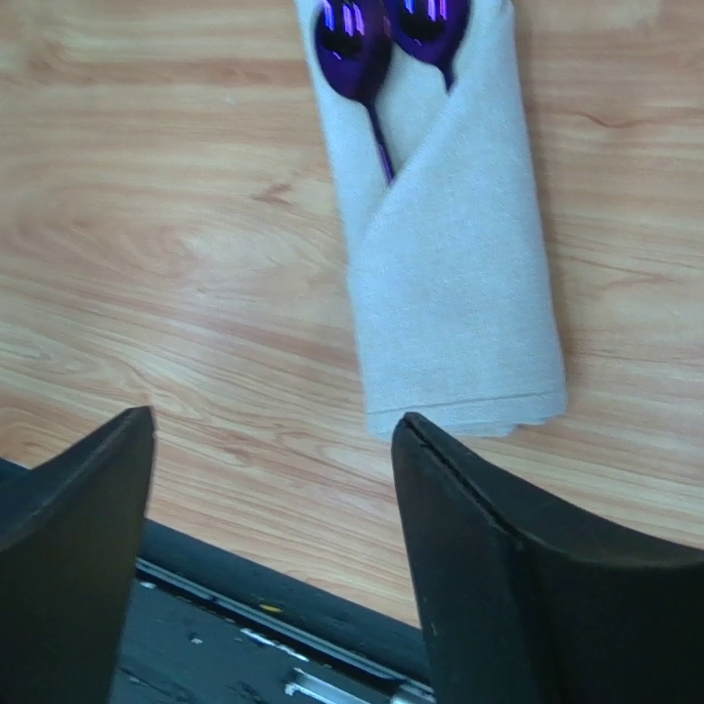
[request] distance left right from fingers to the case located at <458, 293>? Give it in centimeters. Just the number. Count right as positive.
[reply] +8.1
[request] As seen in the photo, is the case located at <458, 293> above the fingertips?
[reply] yes
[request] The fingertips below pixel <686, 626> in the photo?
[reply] no
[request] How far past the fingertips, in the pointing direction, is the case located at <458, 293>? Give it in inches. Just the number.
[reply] 4.5
